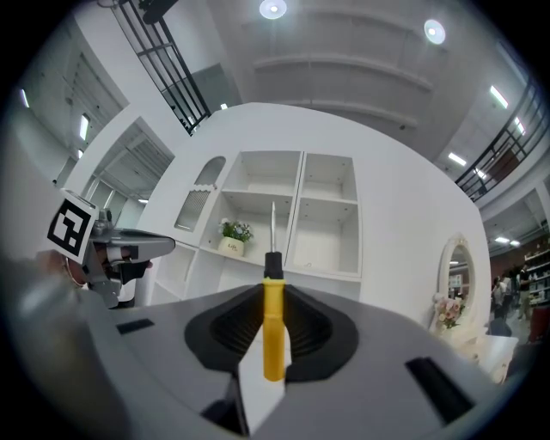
Input: Measure the spot at (283, 113) to the spot at (307, 274), straight line. Give it in centimeters. Return JSON.
Output: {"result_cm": 187.5}
Input: Measure the spot at (160, 186) to the spot at (253, 160), straight line. Give it in centimeters. Return JSON.
Output: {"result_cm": 133.2}
Input: Measure the spot at (389, 193) to the spot at (163, 271), straight line. Give it in centimeters. Return JSON.
Output: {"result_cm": 153.7}
Input: For my depth test, please say which of the spot at (283, 113) and the spot at (389, 193) is the farther object. Return JSON.
Output: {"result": "spot at (283, 113)"}
